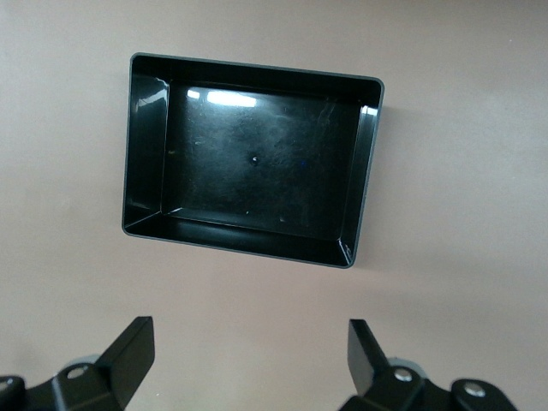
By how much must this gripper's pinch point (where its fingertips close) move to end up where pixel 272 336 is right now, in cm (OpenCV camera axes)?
(0.5, 16.1, 40.0)

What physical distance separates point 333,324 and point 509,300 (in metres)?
0.274

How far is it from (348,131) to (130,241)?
1.329 ft

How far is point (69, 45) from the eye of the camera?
1.726 ft

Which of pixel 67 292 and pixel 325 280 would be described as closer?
pixel 325 280

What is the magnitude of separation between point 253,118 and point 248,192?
115mm

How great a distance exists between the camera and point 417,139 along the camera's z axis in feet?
1.611

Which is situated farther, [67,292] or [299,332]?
[67,292]

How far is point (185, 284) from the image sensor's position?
568 mm

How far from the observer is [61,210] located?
57.1 cm

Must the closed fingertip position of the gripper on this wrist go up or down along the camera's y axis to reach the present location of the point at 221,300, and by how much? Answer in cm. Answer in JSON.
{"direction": "down", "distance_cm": 10.1}

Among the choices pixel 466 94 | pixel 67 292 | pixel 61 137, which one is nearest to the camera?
pixel 466 94

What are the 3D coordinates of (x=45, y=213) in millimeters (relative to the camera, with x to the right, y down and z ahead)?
(-403, 12, 575)

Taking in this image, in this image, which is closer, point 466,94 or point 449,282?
point 466,94

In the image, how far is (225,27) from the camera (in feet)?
1.636

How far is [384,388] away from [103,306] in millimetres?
612

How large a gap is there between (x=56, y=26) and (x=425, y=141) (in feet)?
1.982

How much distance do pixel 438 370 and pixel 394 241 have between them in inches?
9.05

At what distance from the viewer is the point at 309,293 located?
1.791 ft

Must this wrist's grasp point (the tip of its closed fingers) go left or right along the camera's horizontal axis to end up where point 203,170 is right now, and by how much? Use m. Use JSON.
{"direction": "left", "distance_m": 0.107}

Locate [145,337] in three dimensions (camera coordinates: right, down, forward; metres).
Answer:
(-0.056, 0.057, 0.143)

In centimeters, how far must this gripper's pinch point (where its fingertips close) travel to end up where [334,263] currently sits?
29.1

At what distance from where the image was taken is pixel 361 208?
42.7cm

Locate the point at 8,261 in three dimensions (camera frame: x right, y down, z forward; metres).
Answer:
(-0.486, 0.100, 0.597)

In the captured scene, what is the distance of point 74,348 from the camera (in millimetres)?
609

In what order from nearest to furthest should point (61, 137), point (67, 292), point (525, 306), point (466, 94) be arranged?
point (466, 94) → point (525, 306) → point (61, 137) → point (67, 292)

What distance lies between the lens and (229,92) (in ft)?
1.681
